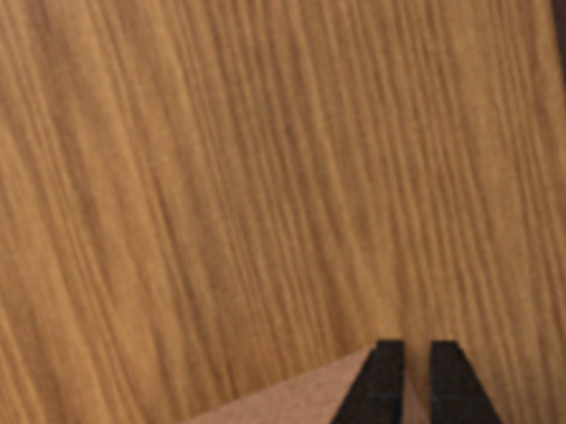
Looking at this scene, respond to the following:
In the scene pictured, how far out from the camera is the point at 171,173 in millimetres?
186

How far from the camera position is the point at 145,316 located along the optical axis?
0.196 meters

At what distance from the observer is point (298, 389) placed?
0.178m

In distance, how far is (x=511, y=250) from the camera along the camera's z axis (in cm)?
16.9

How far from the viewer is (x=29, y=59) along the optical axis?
18.9 centimetres

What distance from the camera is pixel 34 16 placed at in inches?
7.33

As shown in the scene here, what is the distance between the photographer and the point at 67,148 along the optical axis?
0.191 m
